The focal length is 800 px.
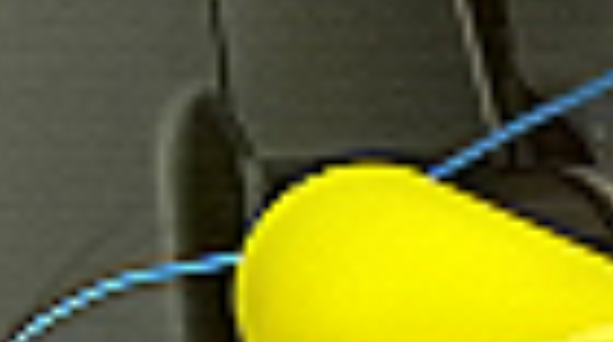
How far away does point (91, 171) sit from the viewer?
0.398 meters

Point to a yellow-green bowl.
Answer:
(547,337)

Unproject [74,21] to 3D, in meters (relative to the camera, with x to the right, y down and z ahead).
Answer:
(-0.123, -0.079, 0.407)

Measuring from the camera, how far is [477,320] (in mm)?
155

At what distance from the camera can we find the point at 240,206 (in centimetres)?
39.6

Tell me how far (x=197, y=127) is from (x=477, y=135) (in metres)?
0.200

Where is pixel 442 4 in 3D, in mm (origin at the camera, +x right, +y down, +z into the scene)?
(87, -111, 547)

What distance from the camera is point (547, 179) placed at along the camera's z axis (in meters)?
0.442

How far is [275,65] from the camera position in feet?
1.600

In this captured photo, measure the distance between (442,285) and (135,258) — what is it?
25.9 centimetres

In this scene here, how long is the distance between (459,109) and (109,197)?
0.244 meters

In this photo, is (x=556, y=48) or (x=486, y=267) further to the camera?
(x=556, y=48)

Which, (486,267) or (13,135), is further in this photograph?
(13,135)

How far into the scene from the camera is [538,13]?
1.760 ft

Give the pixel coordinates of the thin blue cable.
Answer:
(48, 311)

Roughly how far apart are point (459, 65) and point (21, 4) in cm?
28.6

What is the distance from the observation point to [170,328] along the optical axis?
40.1 cm

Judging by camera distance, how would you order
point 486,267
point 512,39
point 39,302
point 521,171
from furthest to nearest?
point 512,39 → point 521,171 → point 39,302 → point 486,267

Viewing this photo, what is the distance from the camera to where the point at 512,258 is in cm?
17.3
